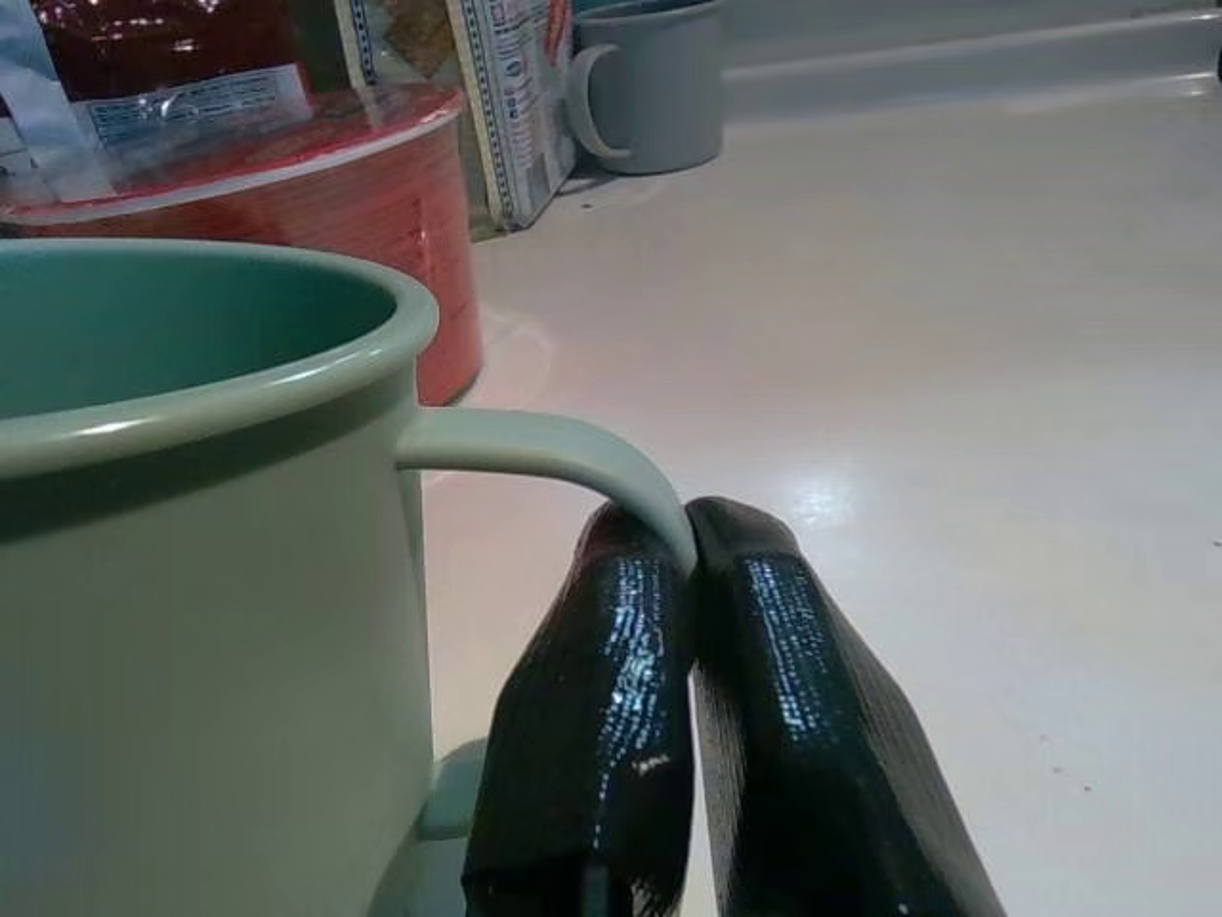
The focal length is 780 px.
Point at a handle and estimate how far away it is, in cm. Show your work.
Position in the image: (447, 438)
Endpoints: (416, 416), (686, 516)
Size in pixels = √((686 - 416)² + (516 - 416)²) = 288 px
Actual size ≈ 3.3 cm
Distance from the camera = focal length · actual size / size in pixels = 780 · 3.3 / 288 = 8.9 cm
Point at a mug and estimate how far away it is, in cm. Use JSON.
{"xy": [638, 113], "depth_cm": 42.4}
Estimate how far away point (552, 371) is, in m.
0.265
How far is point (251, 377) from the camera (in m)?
0.069
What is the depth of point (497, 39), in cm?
34.1
